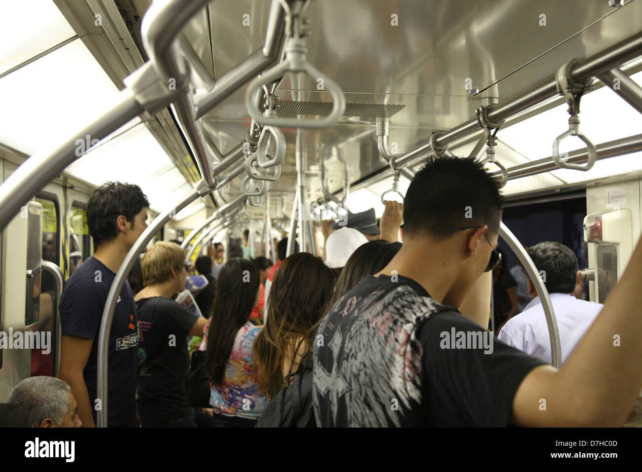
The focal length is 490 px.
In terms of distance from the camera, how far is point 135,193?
2.56m

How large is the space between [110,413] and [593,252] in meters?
3.26

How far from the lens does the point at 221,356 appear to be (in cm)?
260

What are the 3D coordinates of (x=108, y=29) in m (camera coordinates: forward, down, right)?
(1.87, -0.78, -0.81)

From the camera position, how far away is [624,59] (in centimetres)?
116

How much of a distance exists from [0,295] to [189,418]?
1390 mm

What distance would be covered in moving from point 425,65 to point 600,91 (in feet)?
4.83

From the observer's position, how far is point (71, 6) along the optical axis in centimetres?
173

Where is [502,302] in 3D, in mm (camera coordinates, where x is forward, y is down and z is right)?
(5168, 700, 1911)

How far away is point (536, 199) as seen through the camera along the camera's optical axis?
449 cm

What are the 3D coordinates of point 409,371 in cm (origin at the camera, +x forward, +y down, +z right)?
(104, 29, 19)

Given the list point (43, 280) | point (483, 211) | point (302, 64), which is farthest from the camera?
point (43, 280)

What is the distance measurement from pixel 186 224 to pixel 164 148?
8642 mm

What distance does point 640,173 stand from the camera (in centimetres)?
312

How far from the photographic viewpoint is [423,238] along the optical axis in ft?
4.19

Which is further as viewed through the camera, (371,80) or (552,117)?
(552,117)

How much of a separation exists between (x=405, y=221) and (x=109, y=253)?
1720 mm

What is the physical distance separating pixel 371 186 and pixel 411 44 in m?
4.77

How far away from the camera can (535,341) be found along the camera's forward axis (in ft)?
8.70

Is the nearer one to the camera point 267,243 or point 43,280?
point 43,280

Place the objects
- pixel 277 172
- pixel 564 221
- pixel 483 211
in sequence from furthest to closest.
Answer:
pixel 564 221 → pixel 277 172 → pixel 483 211

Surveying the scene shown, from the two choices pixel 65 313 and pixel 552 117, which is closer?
pixel 65 313

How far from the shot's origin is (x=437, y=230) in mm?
1262
